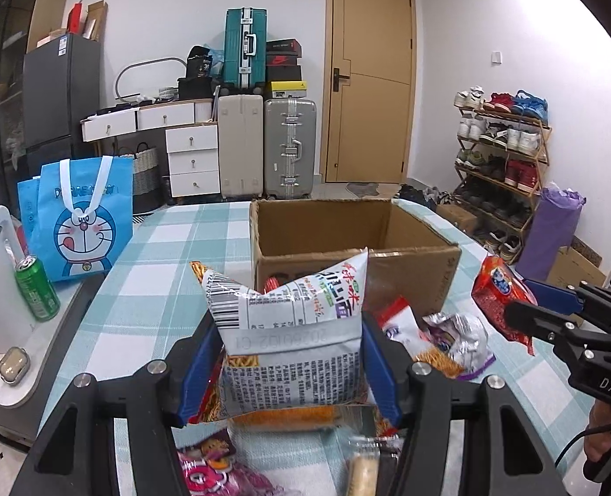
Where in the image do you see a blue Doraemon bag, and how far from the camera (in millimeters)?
[78, 220], 393 millimeters

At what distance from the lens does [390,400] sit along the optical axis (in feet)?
0.239

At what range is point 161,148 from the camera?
1.694m

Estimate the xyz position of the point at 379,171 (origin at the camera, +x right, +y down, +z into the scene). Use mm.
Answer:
(743, -758, 2541)

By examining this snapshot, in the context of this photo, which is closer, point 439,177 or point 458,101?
point 458,101

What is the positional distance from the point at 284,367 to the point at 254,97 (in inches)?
69.48

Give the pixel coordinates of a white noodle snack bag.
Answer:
[292, 321]

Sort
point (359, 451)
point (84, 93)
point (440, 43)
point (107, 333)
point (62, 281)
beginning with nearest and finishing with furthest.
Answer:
point (359, 451) → point (107, 333) → point (62, 281) → point (84, 93) → point (440, 43)

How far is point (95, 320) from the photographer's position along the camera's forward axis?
249mm

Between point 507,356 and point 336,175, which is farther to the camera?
point 336,175

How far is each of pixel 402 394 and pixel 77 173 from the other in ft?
1.986

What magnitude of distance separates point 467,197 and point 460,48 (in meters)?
1.319

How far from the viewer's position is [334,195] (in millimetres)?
2173

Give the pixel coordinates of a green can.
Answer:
[36, 287]

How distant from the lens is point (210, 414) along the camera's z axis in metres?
0.093

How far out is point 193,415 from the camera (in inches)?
2.60

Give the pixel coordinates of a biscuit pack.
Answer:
(367, 482)

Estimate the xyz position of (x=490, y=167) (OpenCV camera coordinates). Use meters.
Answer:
(1.218, -0.518, 1.396)

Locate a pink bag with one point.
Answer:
(218, 482)

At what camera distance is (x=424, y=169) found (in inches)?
93.12

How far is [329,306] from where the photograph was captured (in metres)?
0.101

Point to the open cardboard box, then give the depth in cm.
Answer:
(353,241), 38.5 cm

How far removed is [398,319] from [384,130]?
2.531m
